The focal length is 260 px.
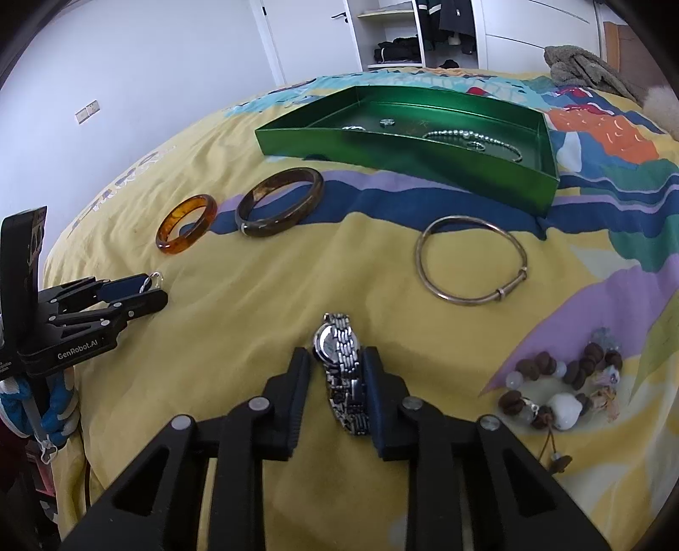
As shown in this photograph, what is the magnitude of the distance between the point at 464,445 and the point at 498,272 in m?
0.098

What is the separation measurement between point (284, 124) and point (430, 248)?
0.256 meters

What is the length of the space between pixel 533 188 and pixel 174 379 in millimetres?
256

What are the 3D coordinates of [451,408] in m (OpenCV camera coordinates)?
(0.046, 0.049, 0.089)

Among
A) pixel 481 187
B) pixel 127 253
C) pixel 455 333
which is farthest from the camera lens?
pixel 127 253

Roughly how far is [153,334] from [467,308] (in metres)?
0.198

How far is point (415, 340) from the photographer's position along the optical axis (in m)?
0.112

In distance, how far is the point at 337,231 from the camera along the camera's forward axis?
162 millimetres

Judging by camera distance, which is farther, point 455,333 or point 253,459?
point 455,333

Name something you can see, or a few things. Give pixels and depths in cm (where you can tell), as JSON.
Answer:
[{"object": "beaded bracelet", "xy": [560, 381]}, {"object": "silver watch", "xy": [341, 364], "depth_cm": 10.7}, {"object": "green tray", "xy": [424, 165], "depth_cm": 17.5}]

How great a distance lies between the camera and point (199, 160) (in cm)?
34.9

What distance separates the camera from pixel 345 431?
0.093 m

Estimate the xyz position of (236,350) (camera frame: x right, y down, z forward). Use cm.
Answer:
(-5.2, 3.4, 12.7)

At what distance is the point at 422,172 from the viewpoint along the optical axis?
0.181 meters

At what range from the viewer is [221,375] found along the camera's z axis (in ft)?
0.392

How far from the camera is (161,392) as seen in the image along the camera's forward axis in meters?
0.119

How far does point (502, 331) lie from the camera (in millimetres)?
102

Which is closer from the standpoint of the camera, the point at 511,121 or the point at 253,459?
the point at 253,459
